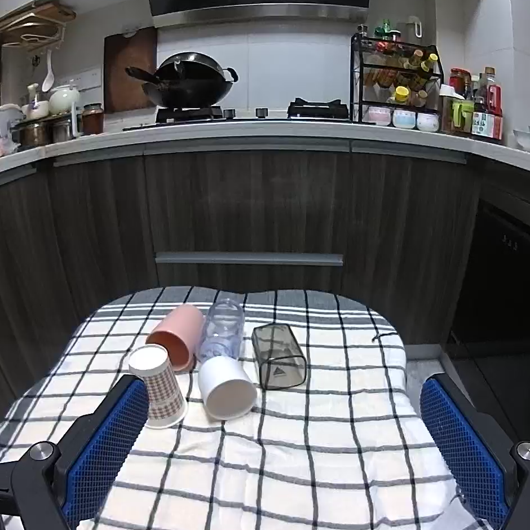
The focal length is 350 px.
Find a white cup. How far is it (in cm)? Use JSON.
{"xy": [227, 390], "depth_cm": 40.5}
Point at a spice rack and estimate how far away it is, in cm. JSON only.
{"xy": [378, 62], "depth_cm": 110.4}
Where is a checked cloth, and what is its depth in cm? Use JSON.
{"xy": [321, 507], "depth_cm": 30.8}
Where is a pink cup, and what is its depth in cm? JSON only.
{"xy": [177, 331], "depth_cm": 48.6}
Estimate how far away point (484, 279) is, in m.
0.890
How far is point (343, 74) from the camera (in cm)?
128.7
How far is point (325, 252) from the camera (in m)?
1.045
